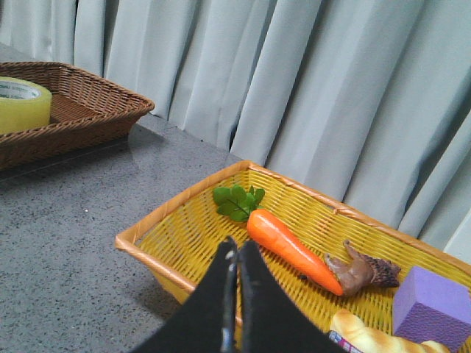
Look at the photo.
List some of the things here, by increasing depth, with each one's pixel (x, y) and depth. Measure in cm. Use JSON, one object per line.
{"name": "purple cube", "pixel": [427, 305], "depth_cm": 35.6}
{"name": "yellow basket", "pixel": [178, 241], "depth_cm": 38.7}
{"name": "cream and brown toy", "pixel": [363, 270], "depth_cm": 43.0}
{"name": "brown shell", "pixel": [385, 273], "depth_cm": 43.8}
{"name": "orange carrot", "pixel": [263, 227], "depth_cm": 44.8}
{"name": "yellow tape roll", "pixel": [24, 104], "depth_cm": 50.3}
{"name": "brown wicker basket", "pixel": [87, 109], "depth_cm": 67.3}

